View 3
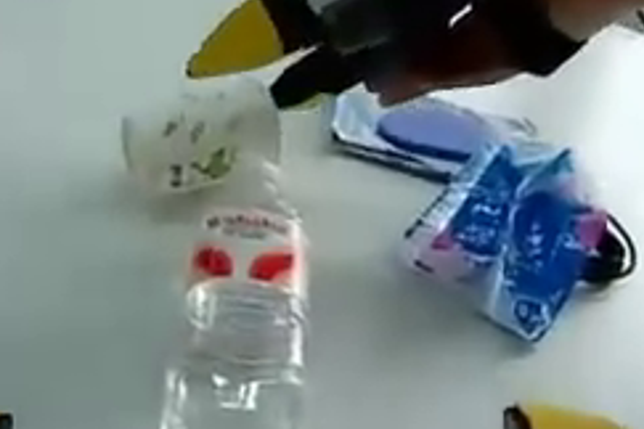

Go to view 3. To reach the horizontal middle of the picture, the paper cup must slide right.
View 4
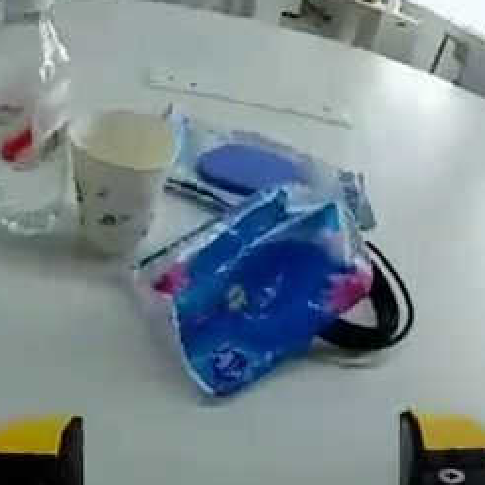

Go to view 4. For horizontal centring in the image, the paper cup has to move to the right.
